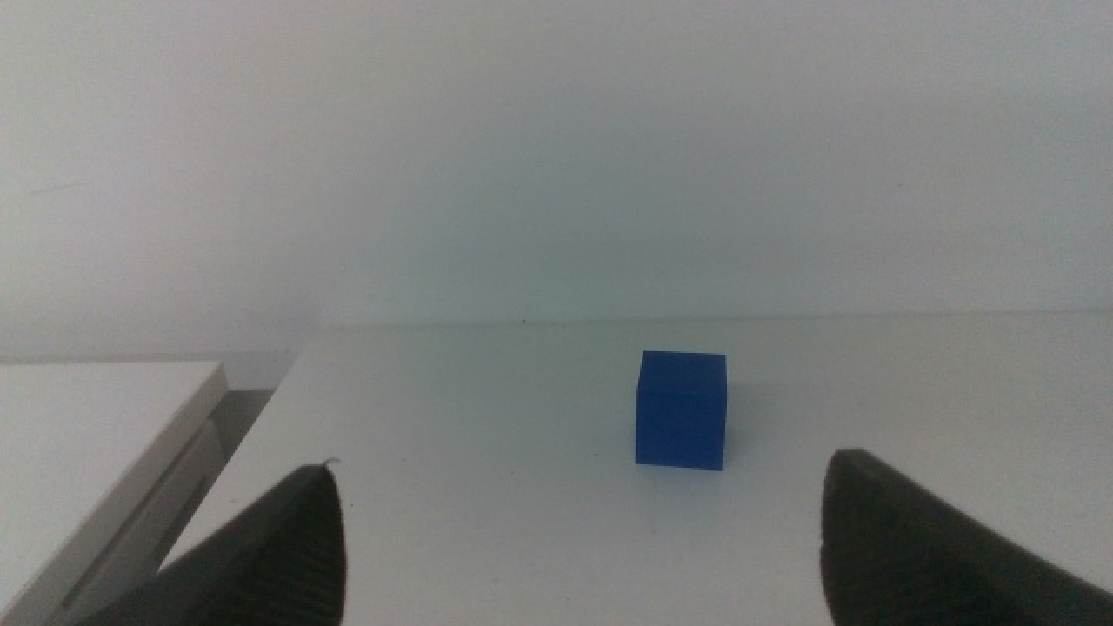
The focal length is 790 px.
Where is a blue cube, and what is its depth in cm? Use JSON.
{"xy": [682, 381], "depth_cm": 45.3}
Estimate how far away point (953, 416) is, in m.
0.496
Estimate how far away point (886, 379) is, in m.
0.541
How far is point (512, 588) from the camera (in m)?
0.379
